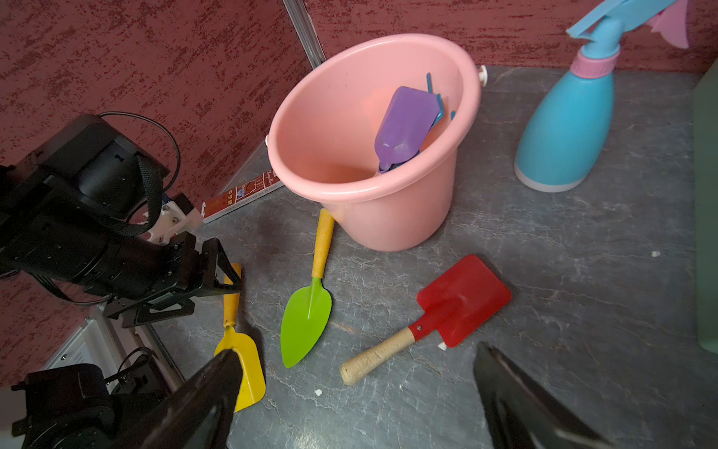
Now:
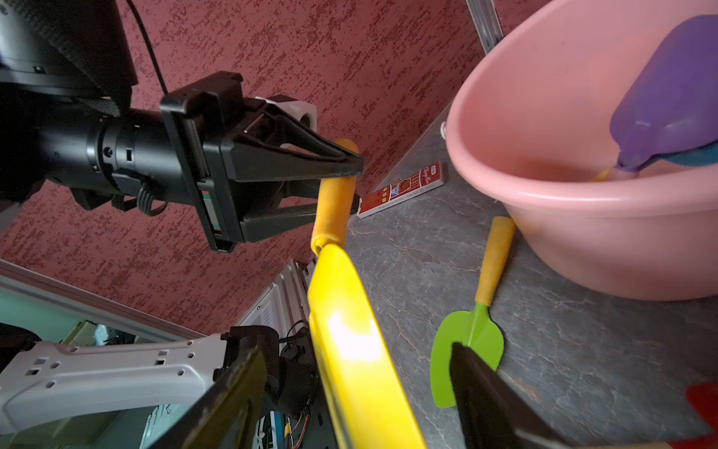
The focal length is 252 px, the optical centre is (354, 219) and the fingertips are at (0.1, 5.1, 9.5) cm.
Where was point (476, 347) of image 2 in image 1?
[313, 313]
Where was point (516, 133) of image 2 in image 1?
[326, 148]
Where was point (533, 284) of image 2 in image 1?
[348, 254]
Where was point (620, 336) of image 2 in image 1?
[391, 276]
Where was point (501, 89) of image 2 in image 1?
[310, 114]
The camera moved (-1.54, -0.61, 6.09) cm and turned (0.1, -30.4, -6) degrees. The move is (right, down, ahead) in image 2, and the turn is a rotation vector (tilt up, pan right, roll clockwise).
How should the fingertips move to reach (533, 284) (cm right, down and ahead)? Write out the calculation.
Match in image 1: (348, 254)
Lens distortion: small
Without the rotation = (348, 254) rotated by (-0.1, 30.4, 6) degrees = (489, 266)
Parallax in x = 489 - 533 = -44 px
Pixels from centre = 489 - 354 = 135 px
Depth = (focal length * move right - pixels from centre * move ahead) / parallax = (252 * (-1.54) - 135 * 6.09) / (-44) = (-388.08 - 822.15) / (-44) = -1210.23 / (-44) = 27.5 cm
Right of the camera ≈ 19.6 cm
Down from the camera ≈ 6.6 cm
From the fingertips = (right, down, depth) - fingertips = (19.6, 6.6, 27.5) - (0.1, 5.1, 9.5) = (19.5, 1.5, 18.0) cm
Between the fingers? no
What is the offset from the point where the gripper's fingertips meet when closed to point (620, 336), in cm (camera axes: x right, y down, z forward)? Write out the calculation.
Match in image 1: (391, 276)
Lens distortion: small
Without the rotation = (391, 276) rotated by (-0.1, 30.4, 6) degrees = (547, 304)
Parallax in x = 547 - 620 = -73 px
Pixels from centre = 547 - 354 = 193 px
Depth = (focal length * move right - pixels from centre * move ahead) / parallax = (252 * (-1.54) - 193 * 6.09) / (-73) = (-388.08 - 1175.37) / (-73) = -1563.45 / (-73) = 21.4 cm
Right of the camera ≈ 22.7 cm
Down from the camera ≈ 9.4 cm
From the fingertips = (right, down, depth) - fingertips = (22.7, 9.4, 21.4) - (0.1, 5.1, 9.5) = (22.6, 4.3, 11.9) cm
Between the fingers? no
